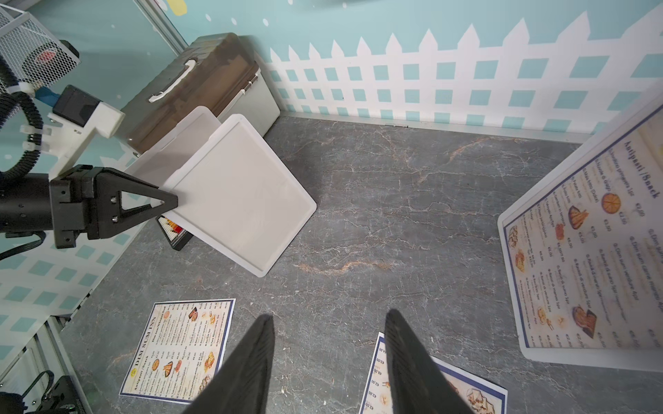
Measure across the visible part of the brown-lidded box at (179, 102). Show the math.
True size ~ 31.0 cm
Opposite edges: (131, 147), (241, 45)
Apparent size = sqrt((241 - 131)**2 + (147 - 45)**2) = 150 px
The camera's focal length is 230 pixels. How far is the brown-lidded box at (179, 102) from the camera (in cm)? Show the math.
Distance = focal length * true size / apparent size = 230 * 31.0 / 150 = 47.5 cm
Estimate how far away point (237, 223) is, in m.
0.387
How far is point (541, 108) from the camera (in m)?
0.393
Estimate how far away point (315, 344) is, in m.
0.350
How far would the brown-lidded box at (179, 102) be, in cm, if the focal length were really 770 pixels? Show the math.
Distance = focal length * true size / apparent size = 770 * 31.0 / 150 = 159.1 cm
